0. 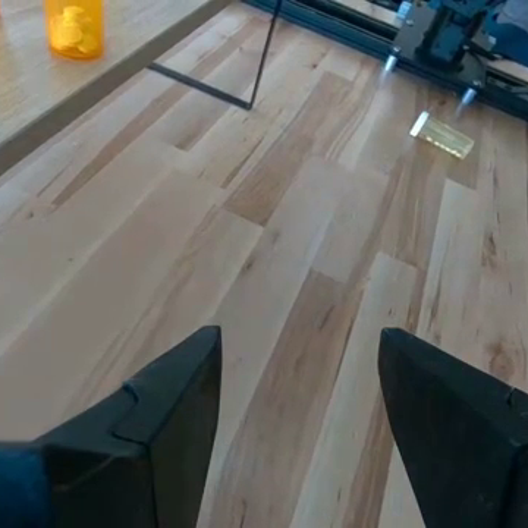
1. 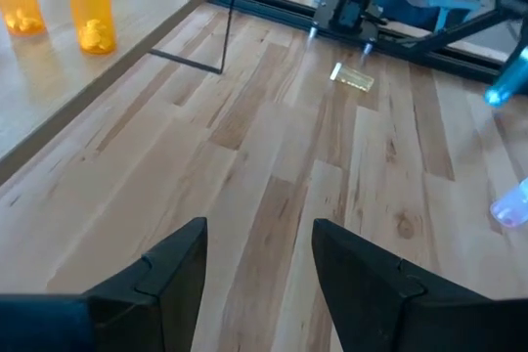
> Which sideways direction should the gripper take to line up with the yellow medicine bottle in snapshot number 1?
Left
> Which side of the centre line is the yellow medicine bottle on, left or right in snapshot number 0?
Left
